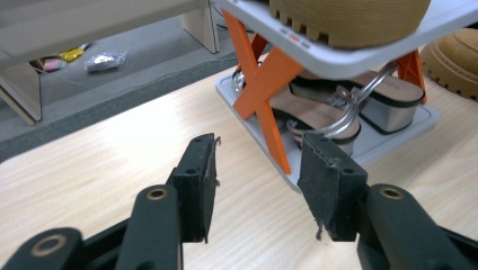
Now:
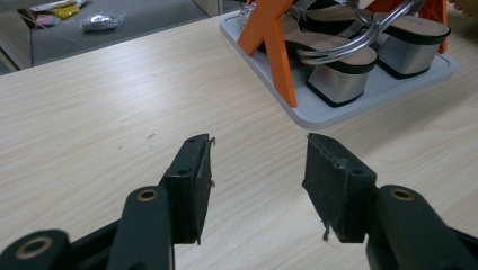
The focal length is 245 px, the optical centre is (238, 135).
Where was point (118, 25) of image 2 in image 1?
[121, 63]
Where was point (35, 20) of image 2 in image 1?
[43, 66]
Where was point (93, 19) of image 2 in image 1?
[96, 60]
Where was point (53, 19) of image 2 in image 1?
[59, 63]
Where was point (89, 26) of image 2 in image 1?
[93, 67]
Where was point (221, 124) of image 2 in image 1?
[223, 194]
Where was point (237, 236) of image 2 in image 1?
out of view
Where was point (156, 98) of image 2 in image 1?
[161, 170]
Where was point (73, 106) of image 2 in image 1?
[87, 183]
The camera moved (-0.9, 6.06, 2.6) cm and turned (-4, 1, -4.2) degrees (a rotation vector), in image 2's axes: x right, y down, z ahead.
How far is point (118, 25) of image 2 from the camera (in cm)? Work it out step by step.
Same point in image 1: (121, 63)
Lens distortion: small
With the camera's turn undone = (121, 63) rotated by (4, -1, 4.2) degrees = (119, 34)
Parallax in y = 34 - 25 = 9 px, too small to triangulate
Estimated depth ≈ 168.7 cm
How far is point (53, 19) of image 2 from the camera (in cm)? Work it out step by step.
Same point in image 1: (59, 63)
Lens distortion: small
With the camera's turn undone = (59, 63) rotated by (4, -1, 4.2) degrees = (54, 29)
Parallax in y = 29 - 19 = 10 px
Pixels from centre = 29 - 135 = -106 px
Depth = (focal length * move down - pixels from centre * move ahead) / parallax = (245 * 6.06 - (-106) * 2.6) / 10 = (1484.7 - (-275.6)) / 10 = 1760.3 / 10 = 176.0 cm
